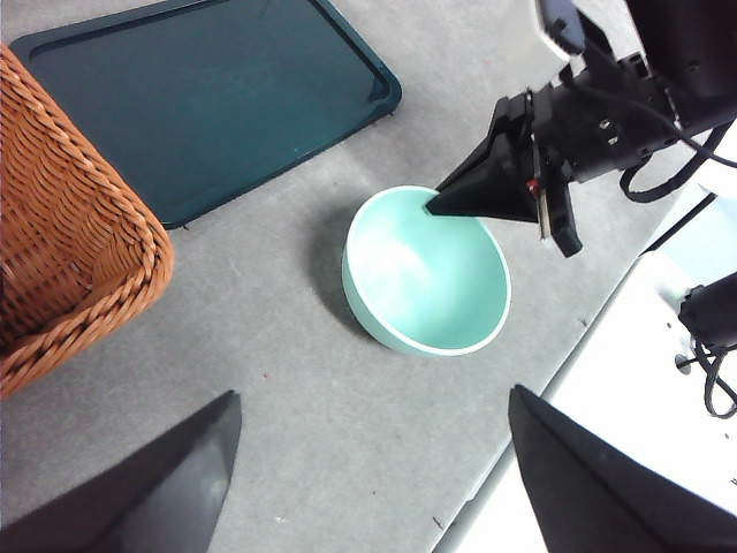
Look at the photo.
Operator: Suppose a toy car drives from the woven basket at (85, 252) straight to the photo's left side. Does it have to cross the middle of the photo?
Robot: No.
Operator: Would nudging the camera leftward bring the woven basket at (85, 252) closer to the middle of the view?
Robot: Yes.
